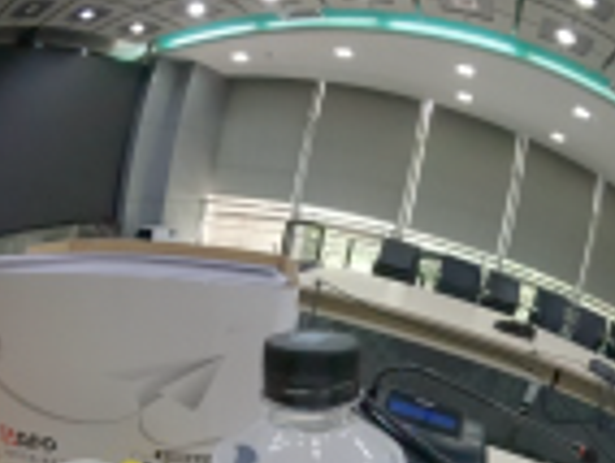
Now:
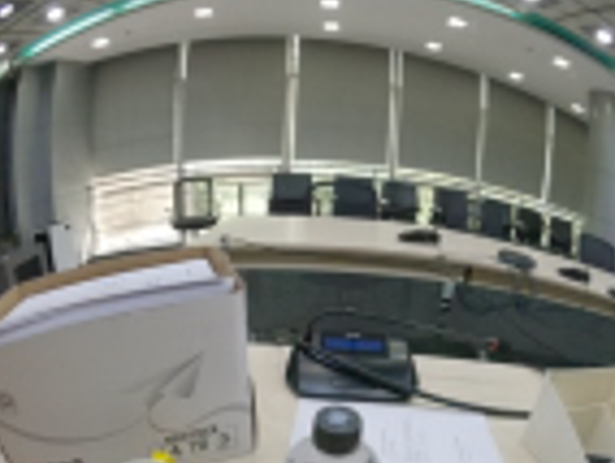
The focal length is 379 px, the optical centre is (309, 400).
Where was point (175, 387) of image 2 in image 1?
[179, 390]
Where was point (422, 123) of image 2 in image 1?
[536, 217]
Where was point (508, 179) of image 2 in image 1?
[608, 292]
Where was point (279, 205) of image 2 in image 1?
[383, 269]
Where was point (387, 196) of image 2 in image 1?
[490, 287]
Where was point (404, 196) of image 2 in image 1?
[507, 291]
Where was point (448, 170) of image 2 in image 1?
[552, 272]
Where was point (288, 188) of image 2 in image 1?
[395, 255]
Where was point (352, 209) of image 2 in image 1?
[454, 291]
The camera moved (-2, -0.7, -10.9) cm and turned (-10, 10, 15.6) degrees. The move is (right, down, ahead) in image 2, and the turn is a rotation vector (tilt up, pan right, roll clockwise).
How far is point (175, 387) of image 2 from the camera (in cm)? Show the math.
In image 1: (179, 390)
Lens distortion: too large to triangulate
Estimated depth: about 37.7 cm
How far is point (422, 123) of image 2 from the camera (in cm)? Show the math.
In image 1: (536, 217)
Lens distortion: too large to triangulate
Estimated depth: about 396.0 cm
